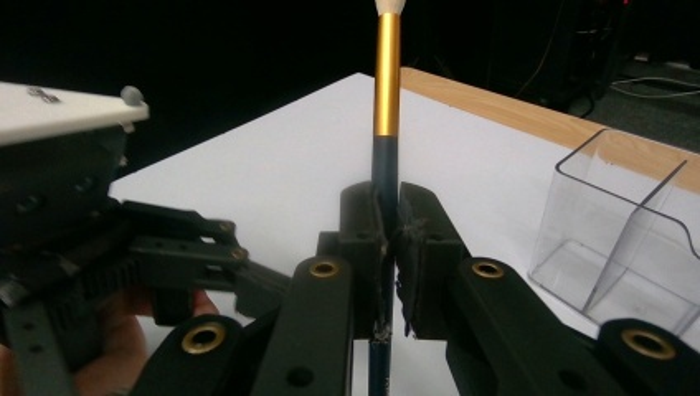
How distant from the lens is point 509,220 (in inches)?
12.20

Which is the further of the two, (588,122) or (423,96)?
(423,96)

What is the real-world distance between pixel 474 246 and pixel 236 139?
34.7cm

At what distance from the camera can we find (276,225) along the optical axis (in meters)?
0.349

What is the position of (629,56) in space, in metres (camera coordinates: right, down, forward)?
(1.397, -0.701, 1.774)

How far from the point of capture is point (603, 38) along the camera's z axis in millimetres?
1418

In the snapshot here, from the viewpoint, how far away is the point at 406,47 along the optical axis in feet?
4.933

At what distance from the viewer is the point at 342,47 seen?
1.284 meters

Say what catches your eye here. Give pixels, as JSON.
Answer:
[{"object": "gold band", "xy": [383, 78]}]

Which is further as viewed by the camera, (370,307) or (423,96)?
(423,96)

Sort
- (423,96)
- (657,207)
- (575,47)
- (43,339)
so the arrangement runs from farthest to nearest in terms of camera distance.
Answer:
(575,47)
(423,96)
(657,207)
(43,339)

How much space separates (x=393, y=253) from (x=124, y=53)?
97.4 centimetres

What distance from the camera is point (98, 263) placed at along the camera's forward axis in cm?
14.2

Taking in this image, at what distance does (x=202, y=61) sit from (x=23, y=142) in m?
0.953

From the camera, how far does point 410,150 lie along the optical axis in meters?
0.412

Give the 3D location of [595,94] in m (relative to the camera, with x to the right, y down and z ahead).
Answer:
(1.040, -0.435, 1.507)

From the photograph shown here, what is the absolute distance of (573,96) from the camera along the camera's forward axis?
1474 mm

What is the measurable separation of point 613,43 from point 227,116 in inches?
55.12
